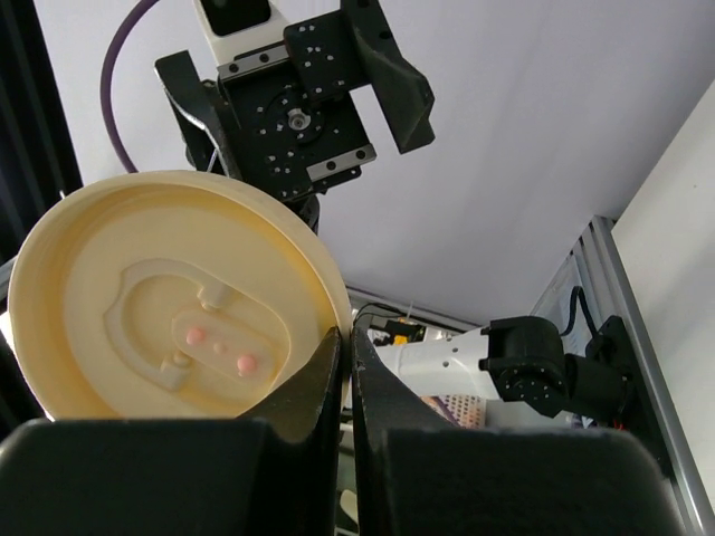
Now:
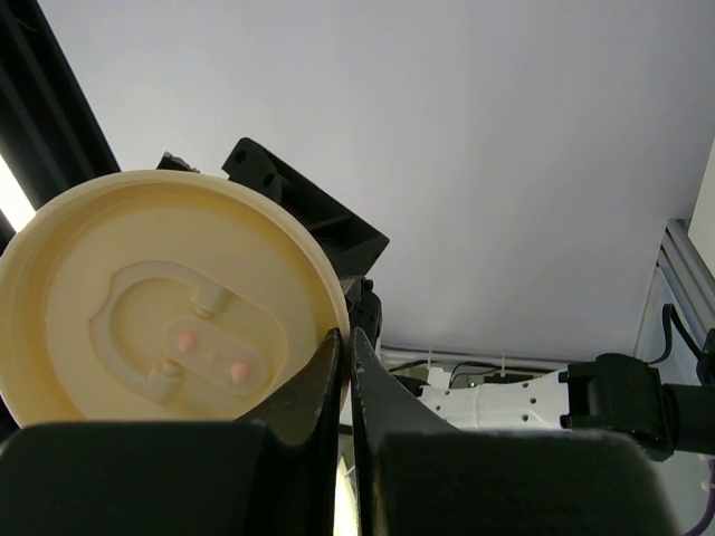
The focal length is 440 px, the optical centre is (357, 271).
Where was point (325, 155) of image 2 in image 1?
hidden
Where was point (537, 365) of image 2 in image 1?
[440, 320]
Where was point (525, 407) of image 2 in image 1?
[447, 355]
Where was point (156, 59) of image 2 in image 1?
out of view
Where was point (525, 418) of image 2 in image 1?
[446, 364]
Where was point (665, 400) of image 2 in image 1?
[566, 365]
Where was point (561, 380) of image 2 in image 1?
[483, 333]
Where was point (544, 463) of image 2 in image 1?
on the gripper
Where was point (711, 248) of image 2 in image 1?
[630, 247]
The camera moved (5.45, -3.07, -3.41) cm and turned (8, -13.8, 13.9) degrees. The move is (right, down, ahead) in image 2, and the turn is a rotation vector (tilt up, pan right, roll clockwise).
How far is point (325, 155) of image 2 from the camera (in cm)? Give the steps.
Same point in image 1: hidden, so can't triangulate
Estimated depth ≈ 69.1 cm
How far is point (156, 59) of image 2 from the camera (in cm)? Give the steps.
Same point in image 1: out of view, so can't triangulate
Estimated depth ≈ 67.3 cm
